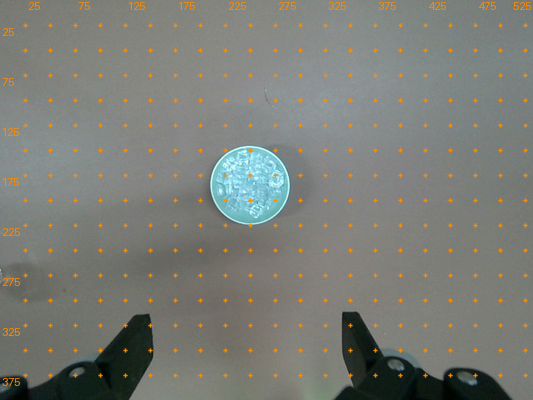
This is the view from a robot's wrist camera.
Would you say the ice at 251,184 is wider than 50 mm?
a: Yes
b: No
a

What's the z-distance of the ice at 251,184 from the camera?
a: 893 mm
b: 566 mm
b

